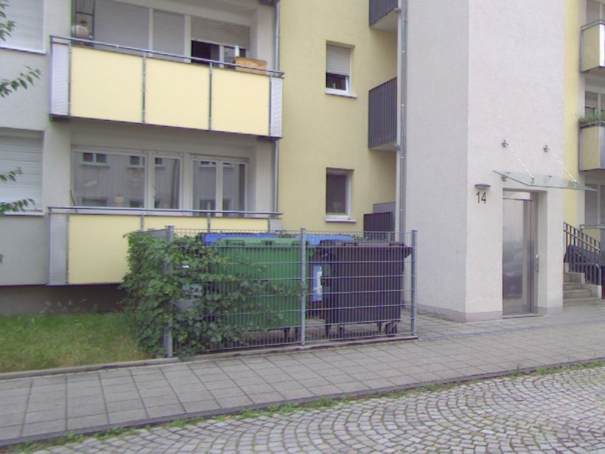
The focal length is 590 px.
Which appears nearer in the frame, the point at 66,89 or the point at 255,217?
the point at 66,89

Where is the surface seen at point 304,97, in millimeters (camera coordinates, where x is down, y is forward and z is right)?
(-2744, 13250, 81)

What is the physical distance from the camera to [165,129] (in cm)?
1218

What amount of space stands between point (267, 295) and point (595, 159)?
1184 centimetres

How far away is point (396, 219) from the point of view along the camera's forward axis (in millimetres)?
12062

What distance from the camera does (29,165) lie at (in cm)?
1172

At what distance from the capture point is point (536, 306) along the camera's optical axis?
34.8ft

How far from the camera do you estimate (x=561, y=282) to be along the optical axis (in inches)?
483

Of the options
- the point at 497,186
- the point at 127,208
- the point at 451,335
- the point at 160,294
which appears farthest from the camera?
the point at 127,208

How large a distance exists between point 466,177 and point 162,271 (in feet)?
17.4

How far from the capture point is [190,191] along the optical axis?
1325 centimetres

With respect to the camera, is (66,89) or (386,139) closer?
(66,89)

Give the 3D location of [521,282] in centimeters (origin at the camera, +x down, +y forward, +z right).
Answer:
(106, 1101, 428)

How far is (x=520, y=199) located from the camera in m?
11.0

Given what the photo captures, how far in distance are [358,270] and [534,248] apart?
14.3ft

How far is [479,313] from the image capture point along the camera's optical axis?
9.90m

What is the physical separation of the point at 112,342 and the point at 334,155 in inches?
269

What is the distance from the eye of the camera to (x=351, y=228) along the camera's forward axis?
13.5m

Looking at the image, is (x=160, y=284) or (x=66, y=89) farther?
(x=66, y=89)

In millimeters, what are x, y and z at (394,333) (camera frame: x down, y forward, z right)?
(1499, 8519, 1344)

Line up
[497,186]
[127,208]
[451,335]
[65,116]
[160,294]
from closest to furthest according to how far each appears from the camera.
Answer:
[160,294] → [451,335] → [497,186] → [65,116] → [127,208]

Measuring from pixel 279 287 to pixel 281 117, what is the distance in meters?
6.04

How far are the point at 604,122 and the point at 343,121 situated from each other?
9216 millimetres
